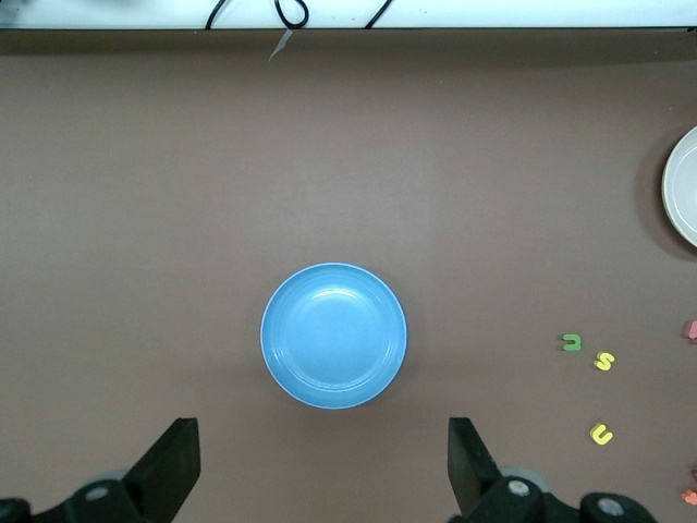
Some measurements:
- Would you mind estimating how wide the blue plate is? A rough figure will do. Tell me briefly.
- 198 mm wide.
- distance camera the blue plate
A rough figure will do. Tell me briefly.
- 587 mm or so.
